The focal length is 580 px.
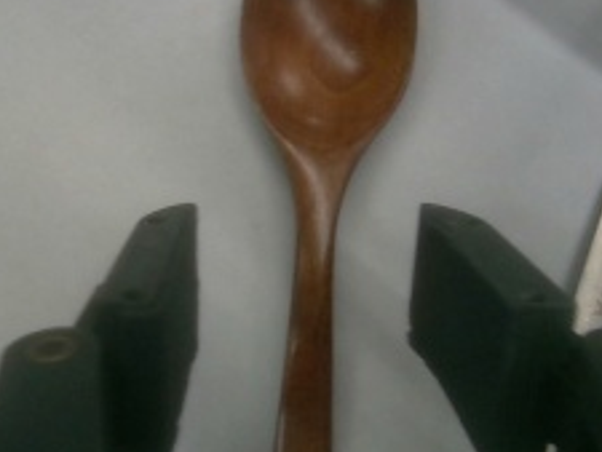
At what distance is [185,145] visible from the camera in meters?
0.145

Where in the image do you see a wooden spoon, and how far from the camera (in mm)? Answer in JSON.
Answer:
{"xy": [325, 89], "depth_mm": 134}

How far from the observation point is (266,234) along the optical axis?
0.465 feet

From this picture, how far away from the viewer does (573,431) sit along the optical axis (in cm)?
6.7

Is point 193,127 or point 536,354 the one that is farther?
point 193,127

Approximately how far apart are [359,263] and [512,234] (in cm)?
3.7

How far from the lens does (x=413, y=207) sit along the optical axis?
14.3 centimetres

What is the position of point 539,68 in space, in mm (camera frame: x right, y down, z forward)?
(59, -39, 148)

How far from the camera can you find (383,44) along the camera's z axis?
0.123 m

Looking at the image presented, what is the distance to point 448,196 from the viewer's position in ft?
0.471

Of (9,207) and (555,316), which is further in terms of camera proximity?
(9,207)

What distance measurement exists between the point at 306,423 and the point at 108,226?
67 millimetres

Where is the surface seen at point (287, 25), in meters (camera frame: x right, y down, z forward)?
(-0.003, -0.043, 0.122)

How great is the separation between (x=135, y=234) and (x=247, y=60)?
63 mm

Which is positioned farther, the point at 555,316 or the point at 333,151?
the point at 333,151

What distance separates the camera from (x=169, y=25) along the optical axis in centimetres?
14.9

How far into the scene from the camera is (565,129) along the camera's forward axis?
146mm

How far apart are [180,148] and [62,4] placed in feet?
0.174
